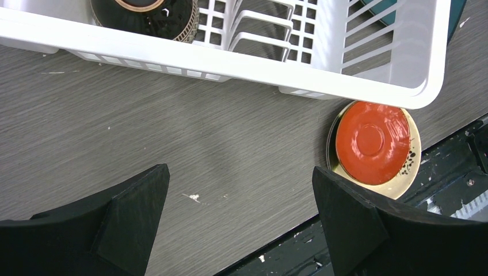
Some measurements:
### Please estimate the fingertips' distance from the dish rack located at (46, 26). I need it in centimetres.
around 14.1 cm

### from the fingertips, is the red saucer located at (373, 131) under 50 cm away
yes

